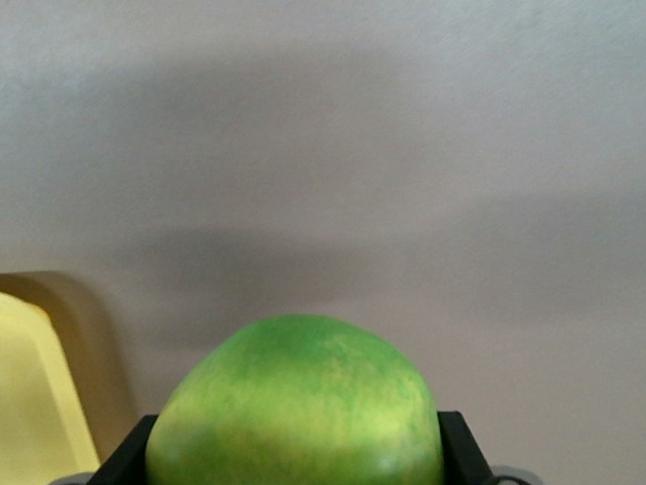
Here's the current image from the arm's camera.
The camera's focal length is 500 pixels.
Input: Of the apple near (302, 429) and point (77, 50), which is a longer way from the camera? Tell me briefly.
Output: Point (77, 50) is more distant.
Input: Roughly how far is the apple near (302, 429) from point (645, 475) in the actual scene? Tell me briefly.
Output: It comes to 13.3 in.
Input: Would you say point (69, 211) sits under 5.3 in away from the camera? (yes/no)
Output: no
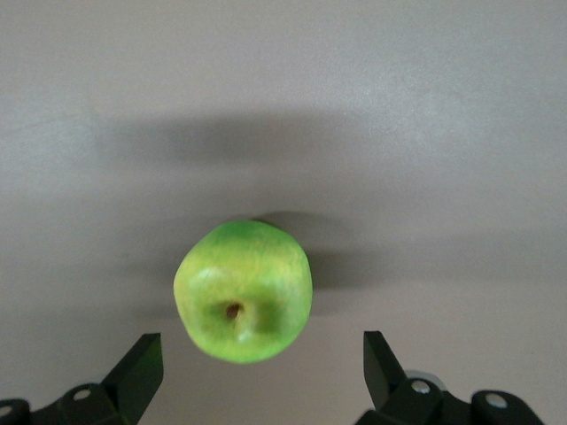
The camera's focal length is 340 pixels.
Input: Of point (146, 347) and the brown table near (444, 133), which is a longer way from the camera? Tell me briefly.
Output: The brown table near (444, 133) is more distant.
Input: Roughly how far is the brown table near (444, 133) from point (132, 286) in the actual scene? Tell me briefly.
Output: It comes to 9.6 in.
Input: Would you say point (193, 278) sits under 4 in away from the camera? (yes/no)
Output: no
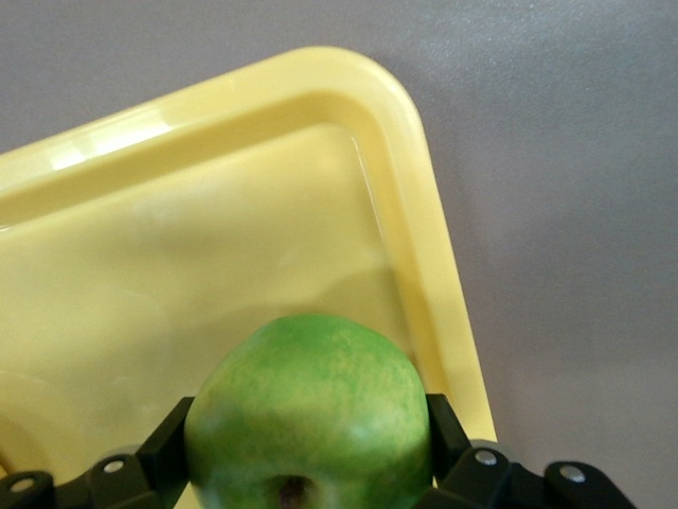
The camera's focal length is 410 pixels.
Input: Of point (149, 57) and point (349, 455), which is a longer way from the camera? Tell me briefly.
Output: Point (149, 57) is more distant.
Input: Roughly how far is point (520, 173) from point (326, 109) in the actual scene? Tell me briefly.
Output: It comes to 3.4 in.
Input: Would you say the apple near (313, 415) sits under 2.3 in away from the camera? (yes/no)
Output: no
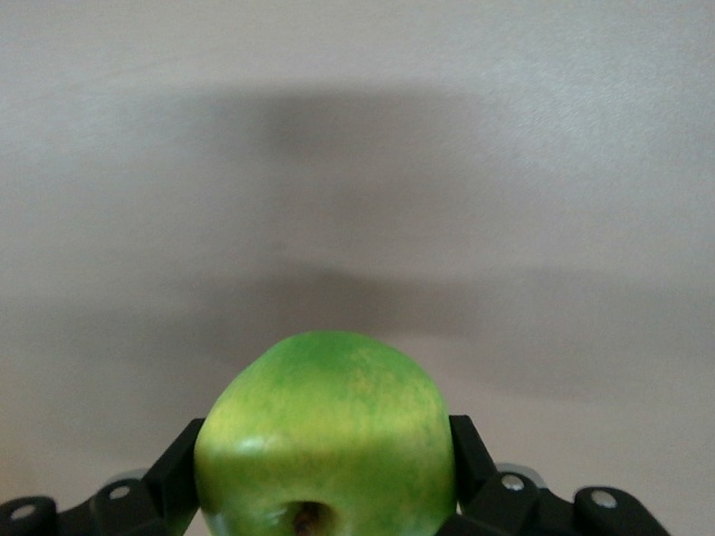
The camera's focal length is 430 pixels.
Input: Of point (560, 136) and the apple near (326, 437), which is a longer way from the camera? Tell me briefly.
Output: Point (560, 136) is more distant.
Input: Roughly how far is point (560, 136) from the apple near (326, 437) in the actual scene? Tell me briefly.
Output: It comes to 6.9 in.
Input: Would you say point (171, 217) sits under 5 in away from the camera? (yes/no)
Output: no
